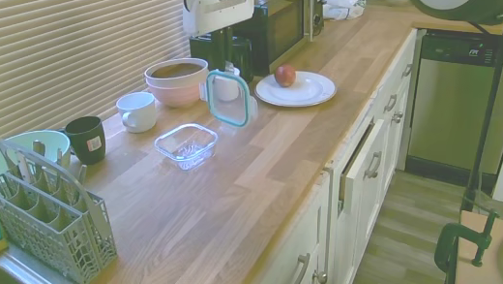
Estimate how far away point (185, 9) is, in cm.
73.3
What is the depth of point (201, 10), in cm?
73.4
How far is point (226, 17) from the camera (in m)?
0.801
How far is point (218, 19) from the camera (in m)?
0.779
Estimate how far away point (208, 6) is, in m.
0.751
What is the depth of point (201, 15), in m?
0.737
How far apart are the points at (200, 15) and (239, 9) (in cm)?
12.4
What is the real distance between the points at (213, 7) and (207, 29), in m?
0.047
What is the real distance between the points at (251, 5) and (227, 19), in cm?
8.7
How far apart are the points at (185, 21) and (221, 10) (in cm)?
8.7
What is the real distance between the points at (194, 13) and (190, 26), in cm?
2.9
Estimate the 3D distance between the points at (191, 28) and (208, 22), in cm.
4.0
